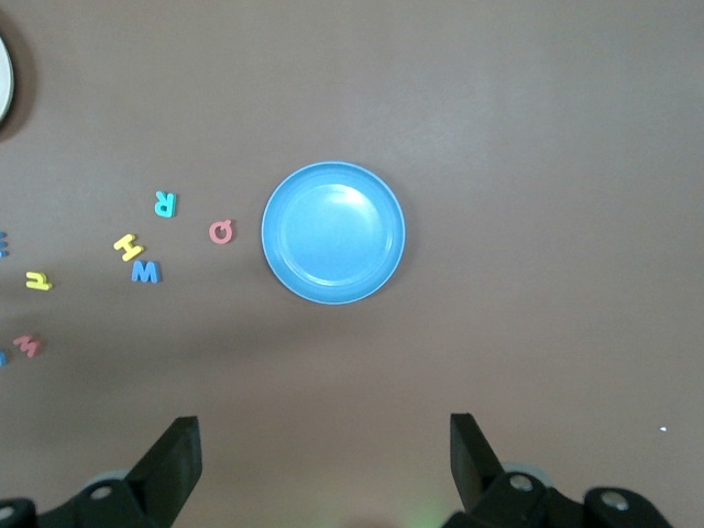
Operator: the depth at the spot at pixel [312, 409]?
Robot: 656 millimeters.
Operator: How far is the spot at pixel [395, 494] from where the picture was taken?
Robot: 678 millimeters.
Operator: How far away does the spot at pixel [452, 97] sit from the point where this was shot?
Robot: 571 millimeters.
Operator: The spot at pixel [463, 128] is how far from the camera?
Robot: 578 millimeters.
